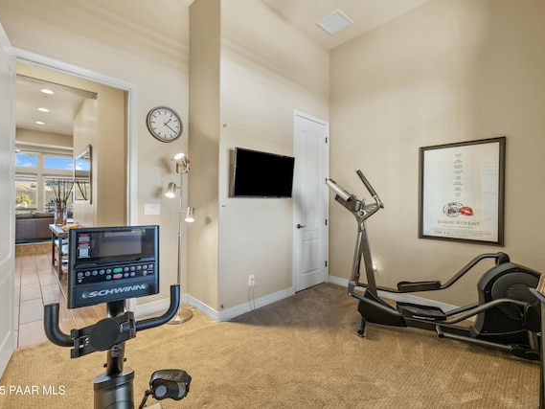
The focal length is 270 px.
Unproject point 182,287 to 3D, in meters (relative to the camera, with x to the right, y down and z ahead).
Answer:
(-1.08, 1.01, 3.33)

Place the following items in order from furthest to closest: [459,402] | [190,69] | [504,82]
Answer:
[190,69] → [504,82] → [459,402]

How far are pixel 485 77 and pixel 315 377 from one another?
3.28 m

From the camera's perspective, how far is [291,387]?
1.85 metres

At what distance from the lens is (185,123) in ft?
10.9

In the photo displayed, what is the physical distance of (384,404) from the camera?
1690 millimetres

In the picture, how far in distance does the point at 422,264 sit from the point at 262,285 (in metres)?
1.92

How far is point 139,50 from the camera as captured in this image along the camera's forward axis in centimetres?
295

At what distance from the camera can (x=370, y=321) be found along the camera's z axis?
2643 millimetres

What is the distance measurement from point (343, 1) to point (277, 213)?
264 centimetres

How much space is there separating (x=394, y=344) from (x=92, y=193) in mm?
4528

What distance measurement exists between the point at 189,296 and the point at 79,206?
3416 mm

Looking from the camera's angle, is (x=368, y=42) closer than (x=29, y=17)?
No

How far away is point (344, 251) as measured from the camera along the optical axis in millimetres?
4014

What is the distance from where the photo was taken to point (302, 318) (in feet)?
9.63

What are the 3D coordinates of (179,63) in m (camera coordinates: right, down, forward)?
(-1.09, -1.66, 3.26)

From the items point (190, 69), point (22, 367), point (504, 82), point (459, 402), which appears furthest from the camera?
point (190, 69)

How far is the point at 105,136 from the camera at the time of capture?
13.3ft

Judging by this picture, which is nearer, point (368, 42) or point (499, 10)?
point (499, 10)

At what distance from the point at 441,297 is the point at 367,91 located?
109 inches

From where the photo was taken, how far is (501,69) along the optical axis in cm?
270

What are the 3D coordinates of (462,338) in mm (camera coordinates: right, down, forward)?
(1580, 1117, 2262)
